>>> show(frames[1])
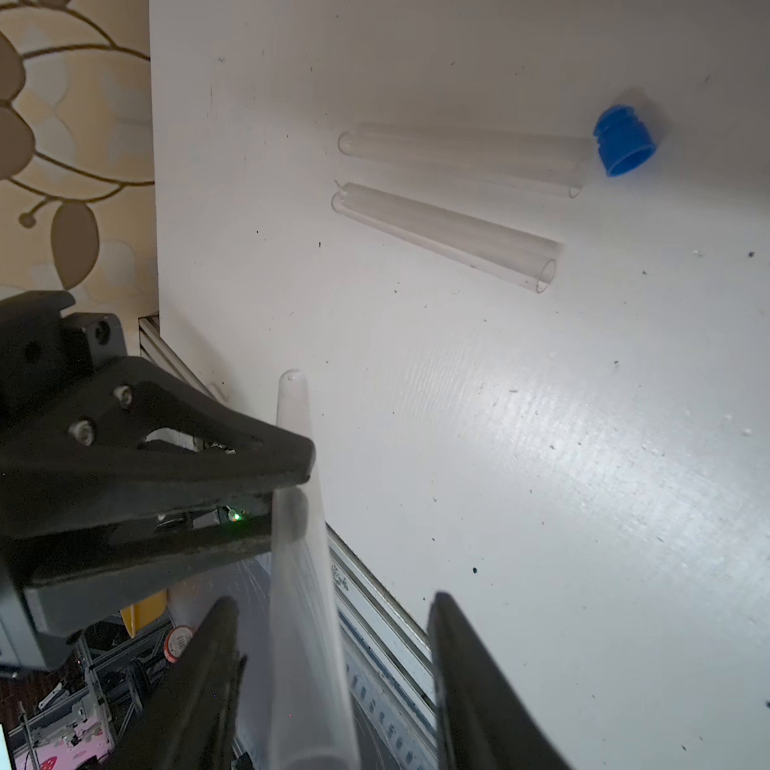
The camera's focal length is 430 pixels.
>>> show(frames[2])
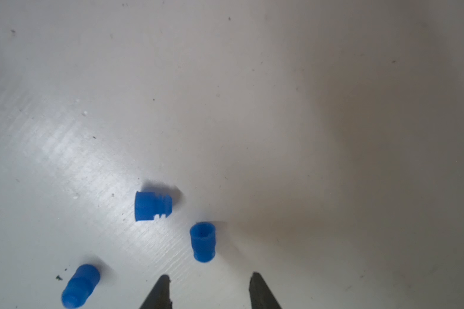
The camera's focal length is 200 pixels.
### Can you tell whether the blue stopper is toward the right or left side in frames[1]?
right

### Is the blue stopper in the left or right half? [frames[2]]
left

